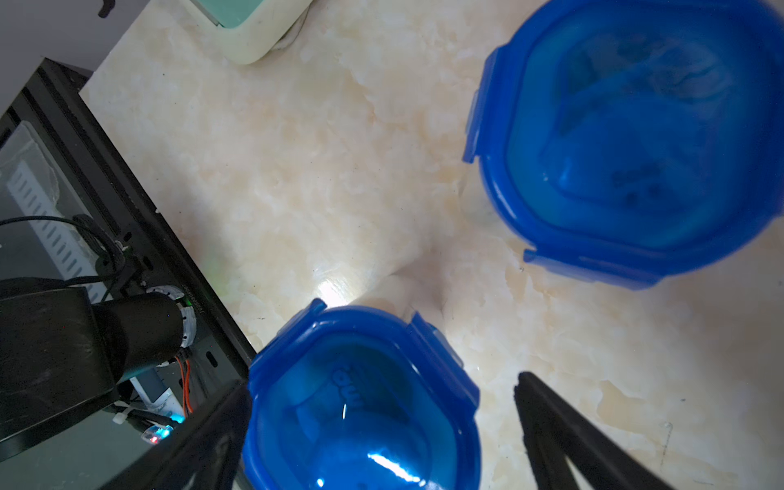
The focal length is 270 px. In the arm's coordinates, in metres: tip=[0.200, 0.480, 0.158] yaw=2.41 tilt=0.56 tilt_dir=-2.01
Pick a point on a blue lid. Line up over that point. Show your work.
Blue lid: pixel (361, 406)
Where the gripper would land: (383, 392)
Offset right in the image ≈ -0.007 m
Offset up in the image ≈ -0.004 m
Image right, in the arm's axes = (cos(yaw), sin(yaw)) = (cos(2.41), sin(2.41)) = (-0.744, 0.668)
Image up, in the arm's axes = (-sin(yaw), cos(yaw)) = (-0.668, -0.744)
Move = offset right × image right + offset up × image up = -0.007 × (-0.744, 0.668) + (-0.004) × (-0.668, -0.744) = (0.008, -0.002) m
New position = tip + move = (0.200, 0.480) + (0.008, -0.002) = (0.208, 0.478) m
Length of the move = √(0.008² + (-0.002)²) = 0.008 m
Lined up before the move (within 0.02 m)? 0.008 < 0.02, so yes
